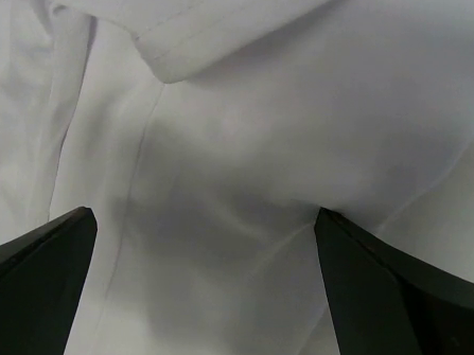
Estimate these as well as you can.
the white cloth at (207, 78) along-axis offset from fingertips = 36 millimeters
